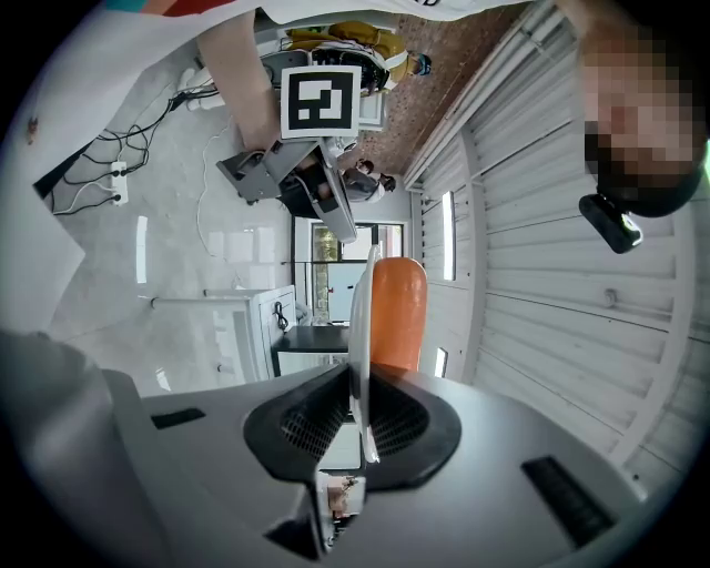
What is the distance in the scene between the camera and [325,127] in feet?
0.384

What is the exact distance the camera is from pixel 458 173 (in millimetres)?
2090

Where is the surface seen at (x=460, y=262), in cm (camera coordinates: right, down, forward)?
(157.7, -26.8, 225.6)

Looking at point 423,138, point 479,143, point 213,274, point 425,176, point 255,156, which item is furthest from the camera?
point 425,176

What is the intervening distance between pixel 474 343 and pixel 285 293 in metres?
2.247

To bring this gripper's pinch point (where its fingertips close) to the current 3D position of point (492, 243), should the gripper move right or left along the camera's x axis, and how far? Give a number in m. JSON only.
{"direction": "right", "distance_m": 1.632}

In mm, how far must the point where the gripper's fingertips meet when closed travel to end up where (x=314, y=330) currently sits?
986

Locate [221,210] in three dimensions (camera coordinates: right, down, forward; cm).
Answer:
(-135.9, -70.9, 134.8)

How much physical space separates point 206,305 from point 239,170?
2.829 feet

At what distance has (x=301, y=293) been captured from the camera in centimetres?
353.3

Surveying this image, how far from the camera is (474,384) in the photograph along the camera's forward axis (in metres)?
1.799

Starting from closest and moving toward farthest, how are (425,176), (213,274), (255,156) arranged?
1. (255,156)
2. (213,274)
3. (425,176)

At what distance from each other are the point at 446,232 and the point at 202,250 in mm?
2727

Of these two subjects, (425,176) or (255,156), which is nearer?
(255,156)

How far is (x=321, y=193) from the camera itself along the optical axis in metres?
0.175

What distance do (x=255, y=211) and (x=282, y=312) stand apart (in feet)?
5.958

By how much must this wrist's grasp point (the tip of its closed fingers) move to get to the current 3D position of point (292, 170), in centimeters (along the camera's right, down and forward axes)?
(-6.3, -17.4, 5.2)

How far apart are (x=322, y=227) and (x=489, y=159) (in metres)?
3.329

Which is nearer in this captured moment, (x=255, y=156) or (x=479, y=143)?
(x=255, y=156)

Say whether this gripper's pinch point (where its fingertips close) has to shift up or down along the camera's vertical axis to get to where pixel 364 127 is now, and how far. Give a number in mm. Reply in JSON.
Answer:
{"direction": "up", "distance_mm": 1381}

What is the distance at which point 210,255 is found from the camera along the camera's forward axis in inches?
48.93

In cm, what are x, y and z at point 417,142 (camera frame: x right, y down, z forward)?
(109.5, -243.7, 235.7)

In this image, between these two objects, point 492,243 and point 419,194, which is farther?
point 419,194

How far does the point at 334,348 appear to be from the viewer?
0.768 m

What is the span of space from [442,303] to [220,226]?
11.086 feet

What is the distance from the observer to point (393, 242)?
12.855ft

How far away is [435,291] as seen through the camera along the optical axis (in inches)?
119.93
